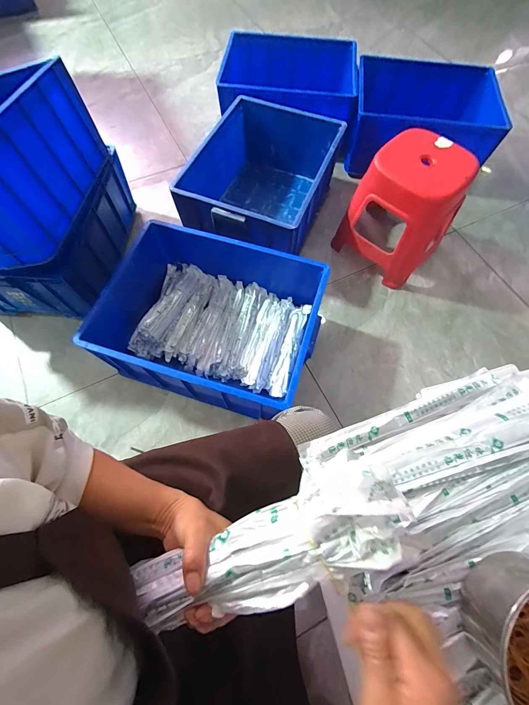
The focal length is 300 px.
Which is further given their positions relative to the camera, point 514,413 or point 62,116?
point 62,116

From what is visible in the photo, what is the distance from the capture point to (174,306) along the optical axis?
926 mm

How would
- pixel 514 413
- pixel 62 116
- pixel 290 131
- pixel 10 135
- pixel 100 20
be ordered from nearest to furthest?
pixel 514 413 → pixel 10 135 → pixel 62 116 → pixel 290 131 → pixel 100 20

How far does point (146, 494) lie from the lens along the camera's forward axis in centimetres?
31.5

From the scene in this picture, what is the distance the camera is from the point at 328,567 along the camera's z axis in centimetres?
21.8

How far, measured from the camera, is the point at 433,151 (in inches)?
33.19

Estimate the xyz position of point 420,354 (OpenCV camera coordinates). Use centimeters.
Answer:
(48.8, 0.6, 94.6)

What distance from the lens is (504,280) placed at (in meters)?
1.081

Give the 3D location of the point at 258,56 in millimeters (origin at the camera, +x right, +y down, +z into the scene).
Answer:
(-26, -1245, 1273)

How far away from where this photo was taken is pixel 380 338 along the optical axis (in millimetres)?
968

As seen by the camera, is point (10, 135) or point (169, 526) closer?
point (169, 526)

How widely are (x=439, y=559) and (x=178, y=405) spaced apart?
72.4cm

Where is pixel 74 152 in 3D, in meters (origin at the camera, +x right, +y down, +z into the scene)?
(-0.498, -0.523, 0.792)

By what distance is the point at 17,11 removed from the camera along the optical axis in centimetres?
172.4

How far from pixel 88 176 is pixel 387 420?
38.79 inches

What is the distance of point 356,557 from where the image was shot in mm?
211

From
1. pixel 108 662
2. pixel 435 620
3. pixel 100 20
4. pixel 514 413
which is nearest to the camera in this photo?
pixel 108 662

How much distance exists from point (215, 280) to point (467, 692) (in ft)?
3.169

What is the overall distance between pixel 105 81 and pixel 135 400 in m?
1.607

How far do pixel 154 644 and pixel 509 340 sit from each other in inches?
44.98

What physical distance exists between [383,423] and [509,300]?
97.1 centimetres

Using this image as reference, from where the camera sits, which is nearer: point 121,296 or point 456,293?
point 121,296

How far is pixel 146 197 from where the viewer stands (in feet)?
4.023
